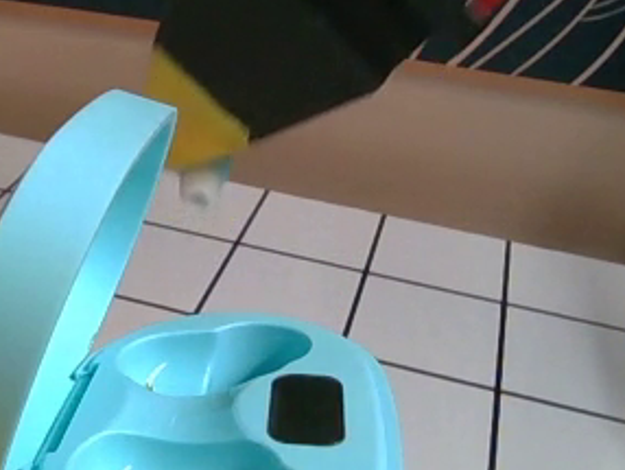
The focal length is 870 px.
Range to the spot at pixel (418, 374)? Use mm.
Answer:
561
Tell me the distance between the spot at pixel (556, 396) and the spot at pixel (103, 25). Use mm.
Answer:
495
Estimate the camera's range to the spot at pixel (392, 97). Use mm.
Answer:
754
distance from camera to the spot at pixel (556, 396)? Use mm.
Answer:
561
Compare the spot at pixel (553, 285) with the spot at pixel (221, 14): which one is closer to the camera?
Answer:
spot at pixel (221, 14)
